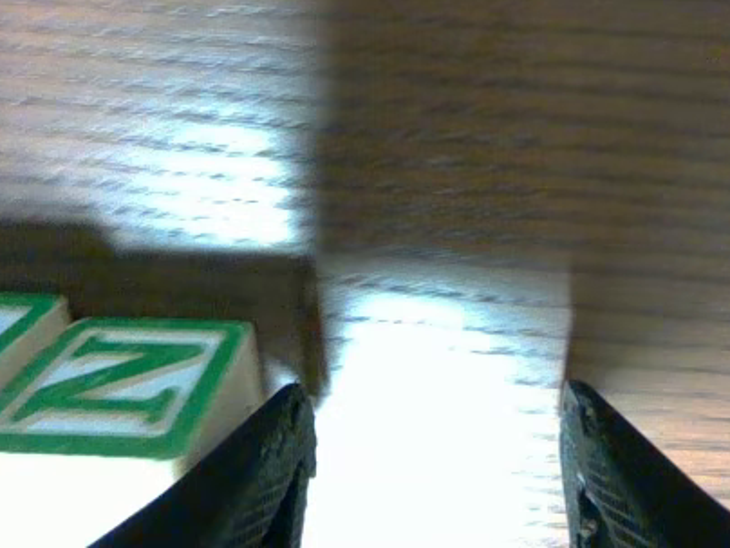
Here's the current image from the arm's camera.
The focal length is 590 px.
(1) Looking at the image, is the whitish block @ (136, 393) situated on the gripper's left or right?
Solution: left
